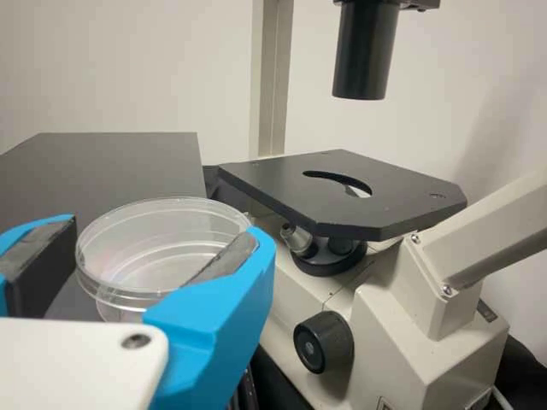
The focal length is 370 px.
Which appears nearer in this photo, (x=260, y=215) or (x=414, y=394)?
(x=414, y=394)

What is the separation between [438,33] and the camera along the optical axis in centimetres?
46.8

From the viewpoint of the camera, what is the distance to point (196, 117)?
0.84 metres

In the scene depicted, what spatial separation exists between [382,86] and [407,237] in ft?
0.41

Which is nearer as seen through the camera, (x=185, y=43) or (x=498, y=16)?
(x=498, y=16)

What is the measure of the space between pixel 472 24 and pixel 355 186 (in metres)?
0.25

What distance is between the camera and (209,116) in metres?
0.84

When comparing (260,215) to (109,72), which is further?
(109,72)

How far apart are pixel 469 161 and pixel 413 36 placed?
180mm

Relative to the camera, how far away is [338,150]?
1.498 ft

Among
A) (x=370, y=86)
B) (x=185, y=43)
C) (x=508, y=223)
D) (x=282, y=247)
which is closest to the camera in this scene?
(x=508, y=223)

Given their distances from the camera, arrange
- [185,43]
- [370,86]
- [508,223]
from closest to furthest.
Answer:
1. [508,223]
2. [370,86]
3. [185,43]

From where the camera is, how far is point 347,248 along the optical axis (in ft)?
1.11

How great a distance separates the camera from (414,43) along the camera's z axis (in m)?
0.50

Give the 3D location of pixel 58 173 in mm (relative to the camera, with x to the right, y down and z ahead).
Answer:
(-232, -32, 406)

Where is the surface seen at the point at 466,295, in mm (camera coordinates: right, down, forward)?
(139, 66, 272)

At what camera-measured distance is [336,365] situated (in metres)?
0.29

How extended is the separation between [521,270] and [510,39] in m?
0.25

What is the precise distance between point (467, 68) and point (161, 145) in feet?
1.34

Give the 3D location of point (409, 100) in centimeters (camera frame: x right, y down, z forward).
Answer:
(18.8, -14.3, 51.9)

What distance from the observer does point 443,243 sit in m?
0.26

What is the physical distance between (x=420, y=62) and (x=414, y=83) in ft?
0.09

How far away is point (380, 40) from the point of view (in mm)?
290
